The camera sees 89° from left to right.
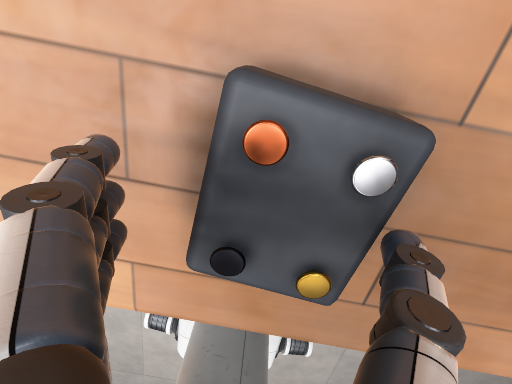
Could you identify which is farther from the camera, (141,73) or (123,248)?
(123,248)

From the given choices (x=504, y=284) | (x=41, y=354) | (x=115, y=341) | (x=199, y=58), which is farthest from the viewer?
(x=115, y=341)

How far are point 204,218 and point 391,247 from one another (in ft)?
0.31

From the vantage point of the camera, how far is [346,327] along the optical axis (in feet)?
0.81

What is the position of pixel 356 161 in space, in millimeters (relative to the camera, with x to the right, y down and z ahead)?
(46, -14, 119)

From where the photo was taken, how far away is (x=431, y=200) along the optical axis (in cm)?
18.0

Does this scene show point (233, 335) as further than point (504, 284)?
Yes

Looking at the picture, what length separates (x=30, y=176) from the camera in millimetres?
193

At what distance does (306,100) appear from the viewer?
0.360 ft

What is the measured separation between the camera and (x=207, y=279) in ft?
0.75

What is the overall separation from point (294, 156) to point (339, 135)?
0.02m

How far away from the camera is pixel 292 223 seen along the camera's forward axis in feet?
0.45

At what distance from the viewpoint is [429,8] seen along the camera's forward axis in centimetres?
13.2

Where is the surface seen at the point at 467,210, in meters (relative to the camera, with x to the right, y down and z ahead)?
(0.147, 0.013, 0.182)

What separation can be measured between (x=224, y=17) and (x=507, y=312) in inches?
12.36

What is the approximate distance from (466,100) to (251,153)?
13.3cm

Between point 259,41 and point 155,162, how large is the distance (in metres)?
0.10

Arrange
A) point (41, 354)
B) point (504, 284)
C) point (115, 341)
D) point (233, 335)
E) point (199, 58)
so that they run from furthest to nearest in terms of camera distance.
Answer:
1. point (115, 341)
2. point (233, 335)
3. point (504, 284)
4. point (199, 58)
5. point (41, 354)

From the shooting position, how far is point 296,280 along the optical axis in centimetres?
14.7

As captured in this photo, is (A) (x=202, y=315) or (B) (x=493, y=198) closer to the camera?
(B) (x=493, y=198)

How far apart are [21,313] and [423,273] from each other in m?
0.12

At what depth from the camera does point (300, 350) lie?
742 millimetres

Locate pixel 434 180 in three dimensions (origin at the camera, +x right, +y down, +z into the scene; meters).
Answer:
(0.118, -0.008, 0.173)
